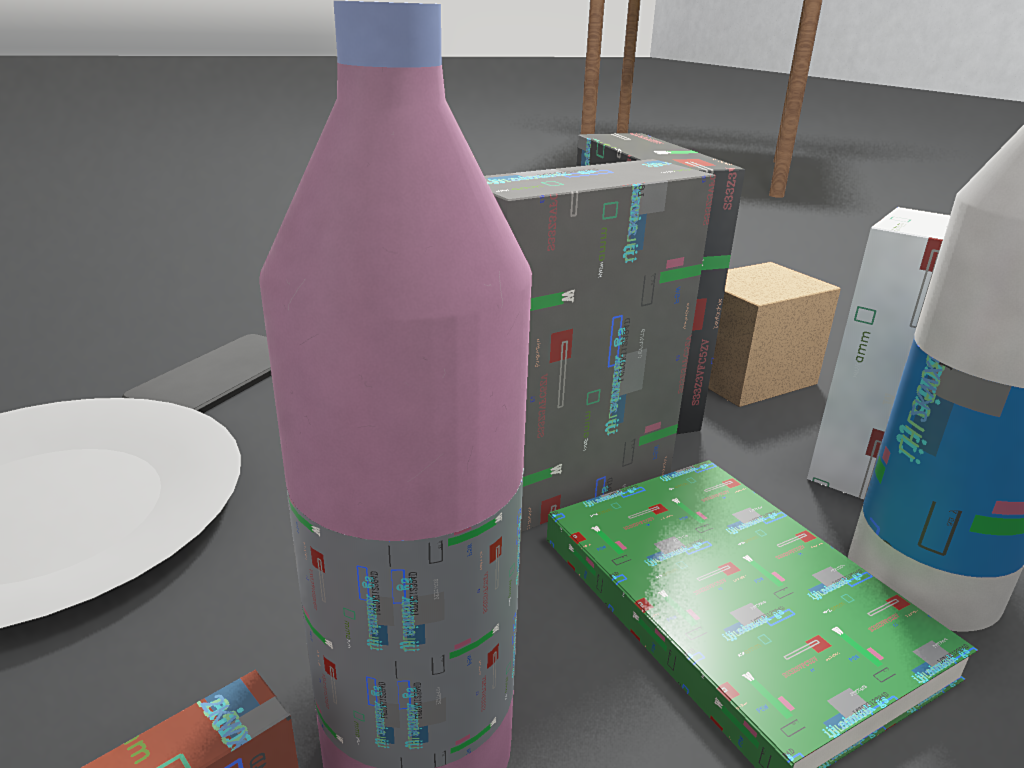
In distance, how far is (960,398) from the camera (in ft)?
1.23

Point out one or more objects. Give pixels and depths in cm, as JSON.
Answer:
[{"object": "bottle", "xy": [401, 410], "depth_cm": 21.9}, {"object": "box", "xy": [604, 321], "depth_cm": 45.4}]

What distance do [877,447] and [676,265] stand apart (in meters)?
0.20

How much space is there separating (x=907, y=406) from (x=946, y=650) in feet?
0.42

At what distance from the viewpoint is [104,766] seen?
24.7cm

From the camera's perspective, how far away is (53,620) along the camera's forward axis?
411mm

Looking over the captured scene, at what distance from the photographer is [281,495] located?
0.52 metres

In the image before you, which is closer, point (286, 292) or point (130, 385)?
point (286, 292)

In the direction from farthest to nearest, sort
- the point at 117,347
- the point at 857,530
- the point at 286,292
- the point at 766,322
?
the point at 117,347, the point at 766,322, the point at 857,530, the point at 286,292

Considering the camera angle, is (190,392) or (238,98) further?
(238,98)

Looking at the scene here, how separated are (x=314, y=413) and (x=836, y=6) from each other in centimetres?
469.3

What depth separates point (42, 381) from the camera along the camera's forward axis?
0.66 m

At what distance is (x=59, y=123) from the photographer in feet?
6.36

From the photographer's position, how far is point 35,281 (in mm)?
886

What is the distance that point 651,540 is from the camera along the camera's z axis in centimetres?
45.3

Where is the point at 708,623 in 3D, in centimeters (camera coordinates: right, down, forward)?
(10.4, 12.7, 39.3)

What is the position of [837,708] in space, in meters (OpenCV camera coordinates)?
(0.153, 0.152, 0.347)

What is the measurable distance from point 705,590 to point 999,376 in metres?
0.18
